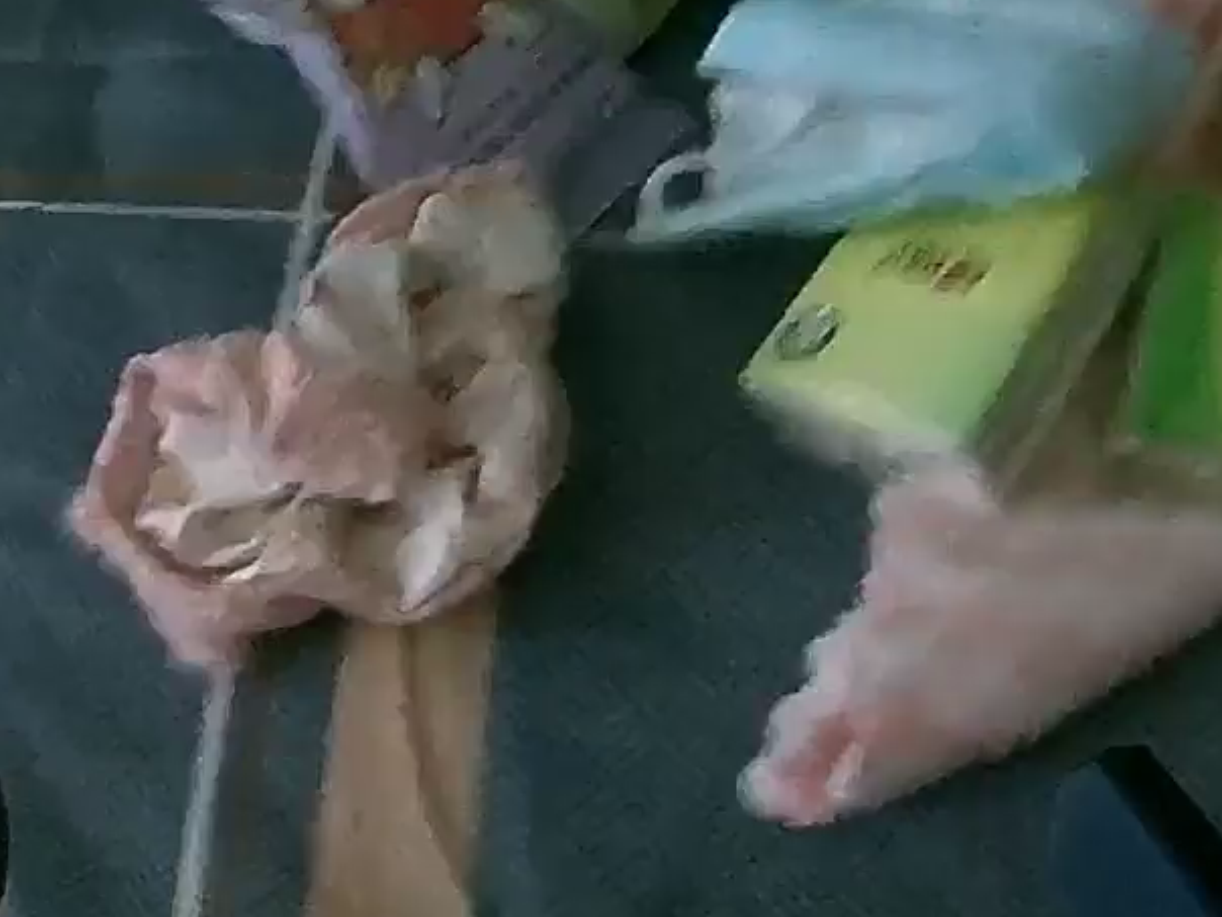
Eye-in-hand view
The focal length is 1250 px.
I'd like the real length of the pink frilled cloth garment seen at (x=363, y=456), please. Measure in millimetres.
~84 mm
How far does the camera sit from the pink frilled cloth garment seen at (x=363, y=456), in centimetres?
~18.2 cm
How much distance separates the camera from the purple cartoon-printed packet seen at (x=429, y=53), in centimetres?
~22.2 cm
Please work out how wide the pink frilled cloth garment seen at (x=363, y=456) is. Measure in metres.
~0.049 m
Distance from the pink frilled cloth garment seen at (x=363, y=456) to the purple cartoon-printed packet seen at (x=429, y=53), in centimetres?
~8.2 cm
